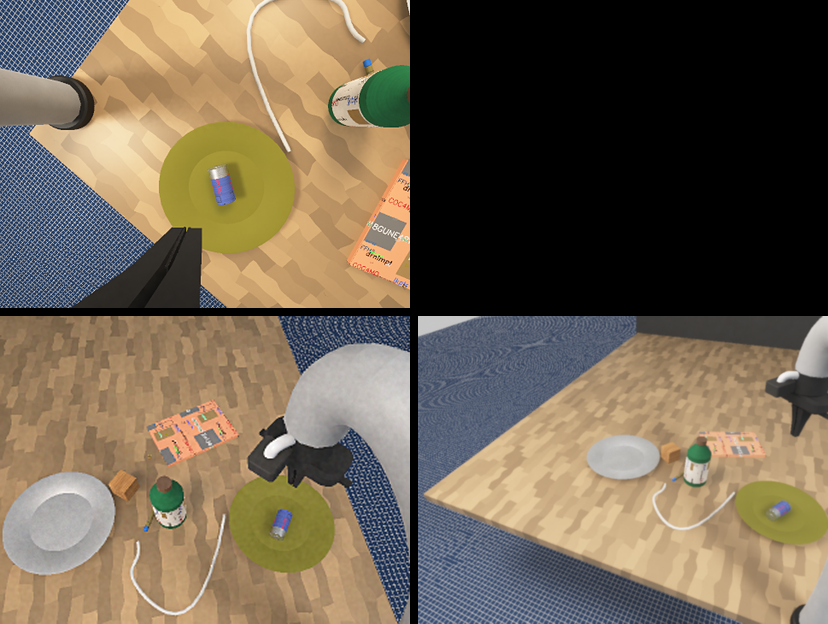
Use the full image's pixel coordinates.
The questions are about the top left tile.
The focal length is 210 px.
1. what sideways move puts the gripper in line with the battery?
0.8cm to the right
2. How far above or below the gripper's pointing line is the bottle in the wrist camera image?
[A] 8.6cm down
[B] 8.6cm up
[B]
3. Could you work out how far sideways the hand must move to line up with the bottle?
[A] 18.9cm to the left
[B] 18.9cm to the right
[B]
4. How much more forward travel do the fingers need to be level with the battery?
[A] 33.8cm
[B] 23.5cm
[B]
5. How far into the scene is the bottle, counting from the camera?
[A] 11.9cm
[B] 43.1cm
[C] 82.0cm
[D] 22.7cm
[D]
